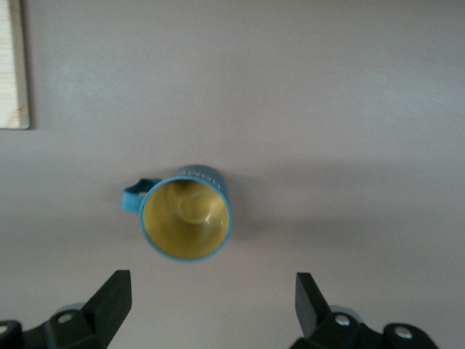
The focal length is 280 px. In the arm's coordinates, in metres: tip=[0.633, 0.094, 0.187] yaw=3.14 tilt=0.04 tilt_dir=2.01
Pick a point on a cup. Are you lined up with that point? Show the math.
Cup: at (183, 209)
Going straight down, the gripper lands at: (221, 202)
Gap right in the picture ≈ -0.048 m
Gap up in the picture ≈ -0.009 m
Picture right, in the arm's axes = (cos(yaw), sin(yaw)) = (cos(3.14), sin(3.14)) = (-1.000, 0.002)
Picture up, in the arm's axes = (-sin(yaw), cos(yaw)) = (-0.002, -1.000)
Move = gap right · picture right + gap up · picture up = -0.048 · (-1.000, 0.002) + (-0.009) · (-0.002, -1.000) = (0.048, 0.009) m
Target = tip + move = (0.633, 0.094) + (0.048, 0.009) = (0.681, 0.103) m
Length of the move = √(0.048² + 0.009²) = 0.049 m
Lined up (within 0.02 m)? 0.049 ≥ 0.02, so no
